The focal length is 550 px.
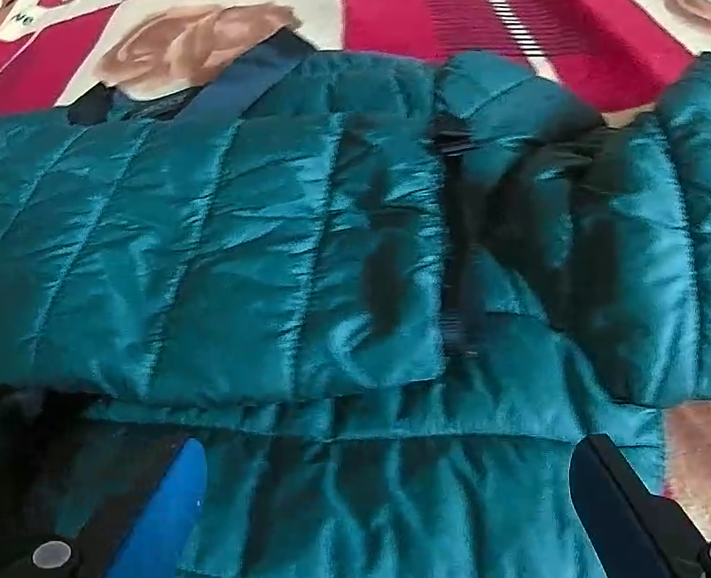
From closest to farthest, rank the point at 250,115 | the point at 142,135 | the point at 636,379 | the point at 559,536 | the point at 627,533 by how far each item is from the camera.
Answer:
the point at 627,533
the point at 559,536
the point at 636,379
the point at 142,135
the point at 250,115

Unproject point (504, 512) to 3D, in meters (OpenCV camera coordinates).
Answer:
(0.042, 0.064, 0.143)

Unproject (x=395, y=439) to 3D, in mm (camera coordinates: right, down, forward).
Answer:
(12, 46, 164)

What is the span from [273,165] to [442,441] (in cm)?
12.7

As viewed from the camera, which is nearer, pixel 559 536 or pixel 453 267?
pixel 559 536

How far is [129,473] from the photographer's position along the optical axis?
0.532 feet

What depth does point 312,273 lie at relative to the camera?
187 millimetres

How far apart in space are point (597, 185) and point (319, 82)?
6.50 inches

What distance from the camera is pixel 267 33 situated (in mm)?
412

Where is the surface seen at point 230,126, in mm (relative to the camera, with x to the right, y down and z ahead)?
(-57, -74, 237)

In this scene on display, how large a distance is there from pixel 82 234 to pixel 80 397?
0.217 feet

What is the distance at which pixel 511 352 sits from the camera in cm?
17.3

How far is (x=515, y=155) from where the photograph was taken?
22.6cm

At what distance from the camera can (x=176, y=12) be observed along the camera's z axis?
1.576ft

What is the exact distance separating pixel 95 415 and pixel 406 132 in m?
0.16

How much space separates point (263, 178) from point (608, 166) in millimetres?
133

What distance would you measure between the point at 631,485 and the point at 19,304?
0.21 m

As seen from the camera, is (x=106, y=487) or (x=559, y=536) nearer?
(x=559, y=536)

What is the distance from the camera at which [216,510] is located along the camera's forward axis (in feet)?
0.51

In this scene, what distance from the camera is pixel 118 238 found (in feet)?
0.66

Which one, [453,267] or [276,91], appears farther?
[276,91]

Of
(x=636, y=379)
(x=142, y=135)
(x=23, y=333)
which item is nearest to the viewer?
(x=636, y=379)

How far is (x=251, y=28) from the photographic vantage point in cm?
42.2
